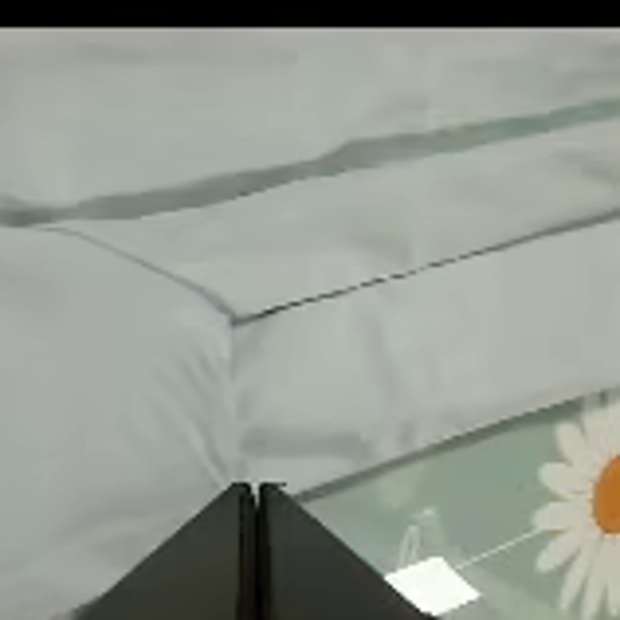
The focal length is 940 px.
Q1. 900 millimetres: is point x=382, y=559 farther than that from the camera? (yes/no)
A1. No.

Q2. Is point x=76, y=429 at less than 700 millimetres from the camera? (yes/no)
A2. Yes.

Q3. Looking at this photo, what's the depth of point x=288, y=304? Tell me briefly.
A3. From the lens, point x=288, y=304 is about 329 millimetres away.

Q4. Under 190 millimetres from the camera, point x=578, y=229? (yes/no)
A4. No.

